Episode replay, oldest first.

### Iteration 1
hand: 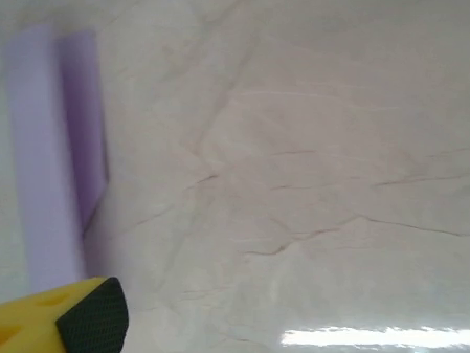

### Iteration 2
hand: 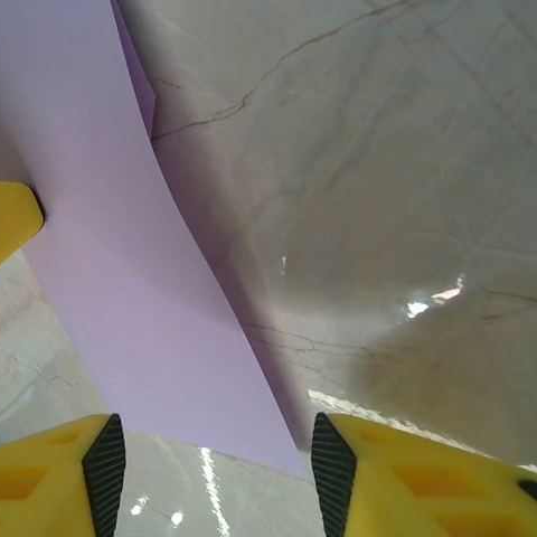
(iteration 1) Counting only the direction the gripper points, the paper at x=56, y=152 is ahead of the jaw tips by 181 mm.
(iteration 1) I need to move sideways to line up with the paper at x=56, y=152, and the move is 168 mm left.
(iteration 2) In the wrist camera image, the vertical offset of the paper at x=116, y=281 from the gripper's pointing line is 9 mm up.
